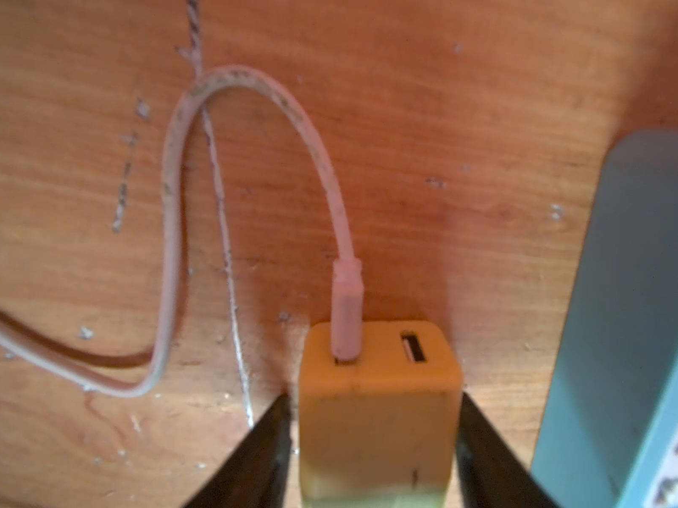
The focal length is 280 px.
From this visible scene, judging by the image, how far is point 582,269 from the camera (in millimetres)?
81

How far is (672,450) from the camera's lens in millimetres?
66

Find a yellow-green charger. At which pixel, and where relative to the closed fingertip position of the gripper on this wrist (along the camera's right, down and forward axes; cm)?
(377, 436), offset (0.0, -0.7, -2.7)

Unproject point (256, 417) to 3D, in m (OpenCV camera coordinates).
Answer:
(-0.027, 0.051, 0.101)

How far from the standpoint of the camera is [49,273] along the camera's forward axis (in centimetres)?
8.2

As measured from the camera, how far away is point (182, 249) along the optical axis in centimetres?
8.0

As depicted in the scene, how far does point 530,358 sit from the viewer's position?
94 millimetres

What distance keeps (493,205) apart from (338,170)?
4.4 cm

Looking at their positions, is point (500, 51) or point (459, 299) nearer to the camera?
point (500, 51)

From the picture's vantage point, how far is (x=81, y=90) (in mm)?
67

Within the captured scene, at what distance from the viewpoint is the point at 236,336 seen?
90mm

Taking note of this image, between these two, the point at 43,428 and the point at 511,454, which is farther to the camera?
the point at 43,428

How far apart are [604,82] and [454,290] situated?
0.06 meters

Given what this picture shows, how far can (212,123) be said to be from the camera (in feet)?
0.23

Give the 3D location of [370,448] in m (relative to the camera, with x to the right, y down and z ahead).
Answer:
(0.008, 0.044, 0.070)

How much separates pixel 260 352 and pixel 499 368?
80mm

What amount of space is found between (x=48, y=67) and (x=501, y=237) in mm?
114

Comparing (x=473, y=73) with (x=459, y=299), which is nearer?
(x=473, y=73)

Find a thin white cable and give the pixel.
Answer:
(175, 219)
